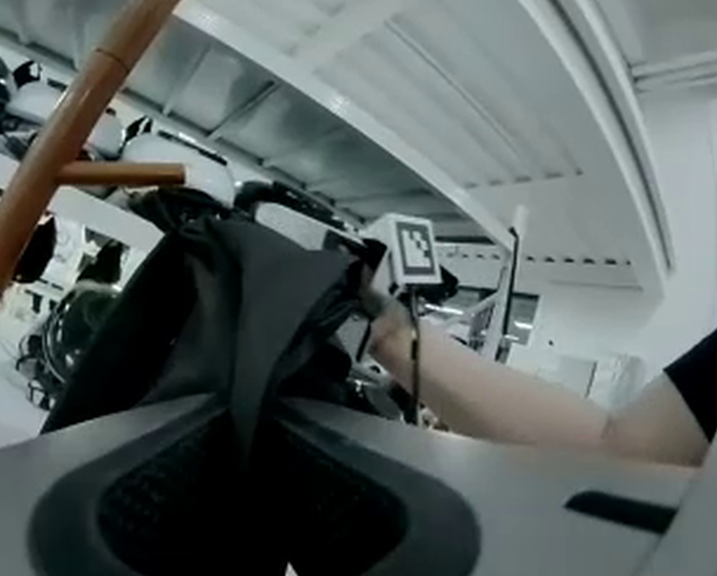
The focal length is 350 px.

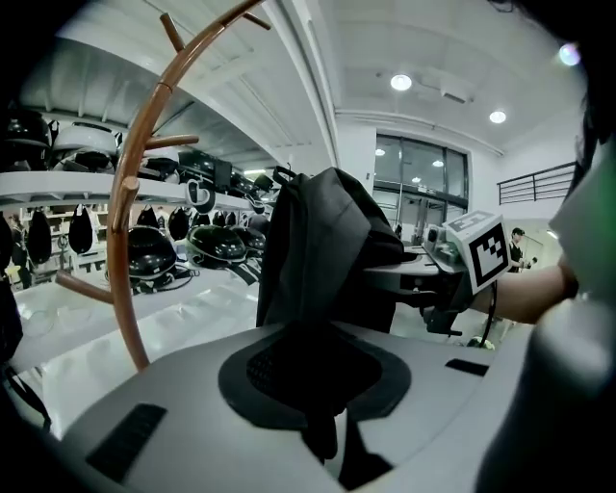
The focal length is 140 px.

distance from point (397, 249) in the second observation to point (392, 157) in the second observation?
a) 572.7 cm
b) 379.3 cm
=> a
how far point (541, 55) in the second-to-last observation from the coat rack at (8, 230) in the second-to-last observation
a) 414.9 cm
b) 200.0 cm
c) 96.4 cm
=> b
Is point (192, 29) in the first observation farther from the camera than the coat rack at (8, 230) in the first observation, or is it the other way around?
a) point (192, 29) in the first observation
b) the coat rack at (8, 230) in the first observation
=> a
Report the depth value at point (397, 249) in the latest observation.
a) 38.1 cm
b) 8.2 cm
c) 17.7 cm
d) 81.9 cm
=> c
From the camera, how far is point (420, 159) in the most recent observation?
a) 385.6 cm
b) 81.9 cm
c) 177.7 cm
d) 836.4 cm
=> a
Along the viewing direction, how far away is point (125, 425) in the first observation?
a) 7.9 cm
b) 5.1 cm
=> a
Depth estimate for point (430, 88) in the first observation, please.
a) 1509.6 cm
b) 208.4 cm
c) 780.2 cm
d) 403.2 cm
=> b
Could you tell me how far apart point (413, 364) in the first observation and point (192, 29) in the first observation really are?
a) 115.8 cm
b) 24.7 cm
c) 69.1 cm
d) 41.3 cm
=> c
